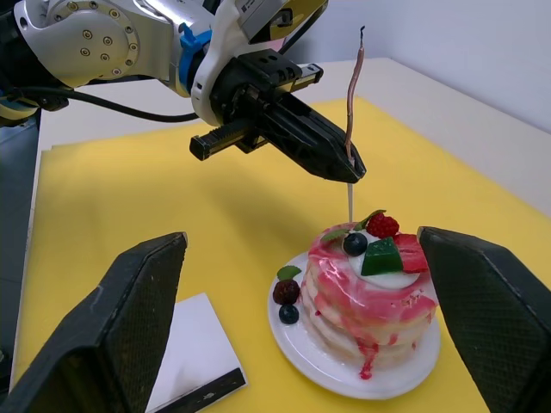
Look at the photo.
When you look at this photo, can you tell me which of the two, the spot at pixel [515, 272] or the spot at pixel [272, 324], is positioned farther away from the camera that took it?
the spot at pixel [272, 324]
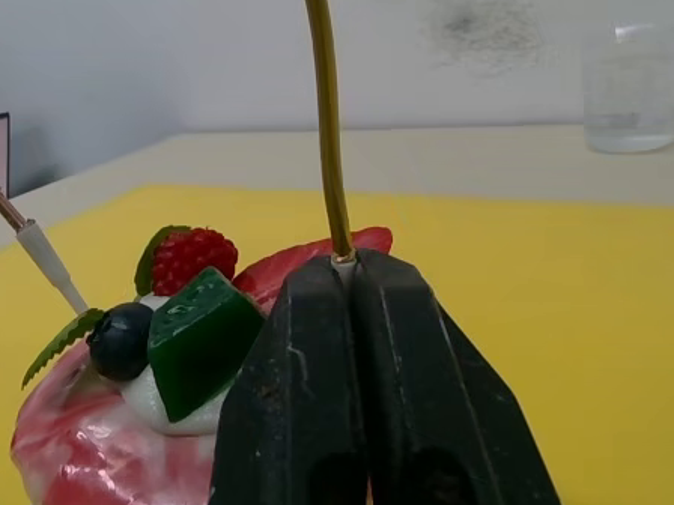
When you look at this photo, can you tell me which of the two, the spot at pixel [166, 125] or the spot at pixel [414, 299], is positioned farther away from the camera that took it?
the spot at pixel [166, 125]
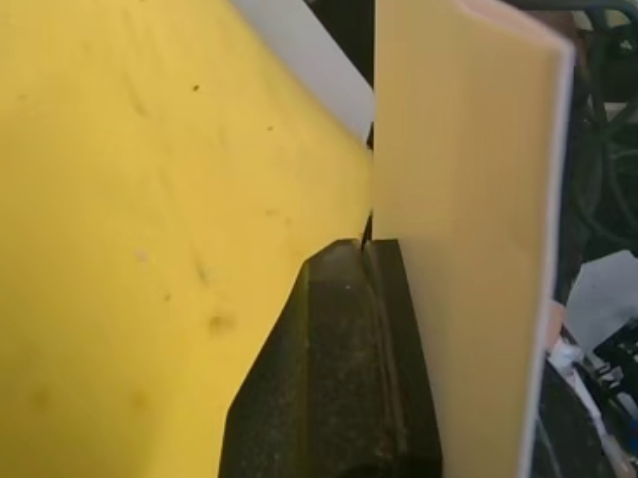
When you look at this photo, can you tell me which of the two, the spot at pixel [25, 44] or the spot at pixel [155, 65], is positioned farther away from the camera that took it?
the spot at pixel [155, 65]
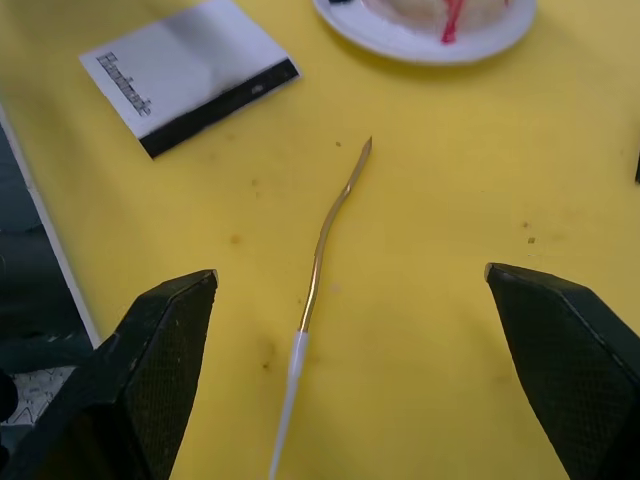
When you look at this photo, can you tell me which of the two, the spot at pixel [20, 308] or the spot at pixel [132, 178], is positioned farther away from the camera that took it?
the spot at pixel [20, 308]
